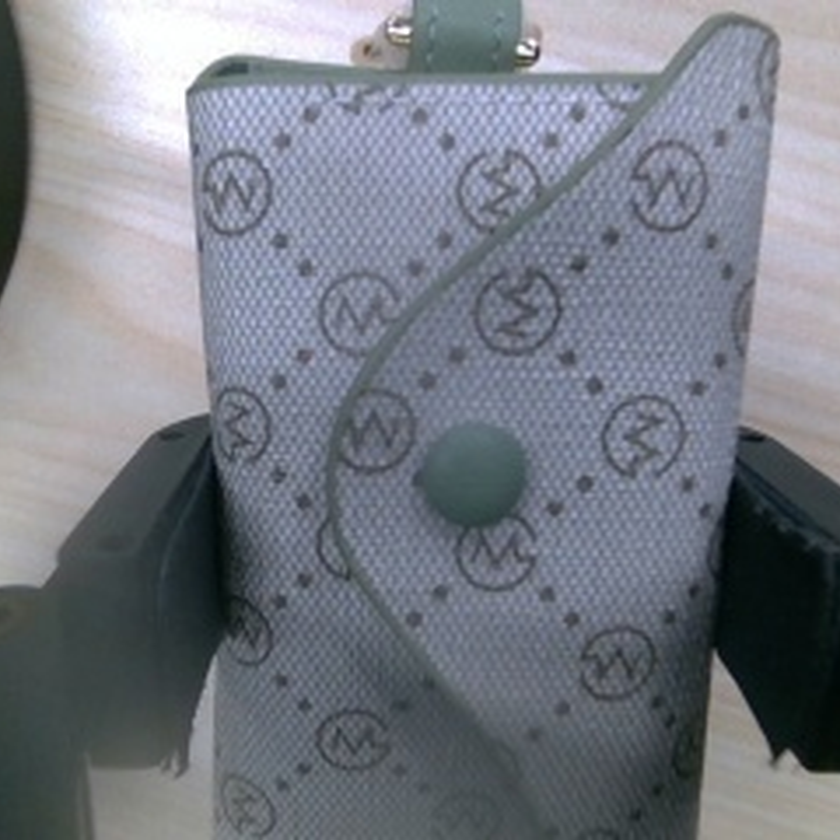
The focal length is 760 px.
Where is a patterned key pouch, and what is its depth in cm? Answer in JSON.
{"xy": [481, 229], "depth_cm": 7.2}
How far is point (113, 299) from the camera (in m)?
0.14
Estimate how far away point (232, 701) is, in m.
0.09
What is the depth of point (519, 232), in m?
0.07
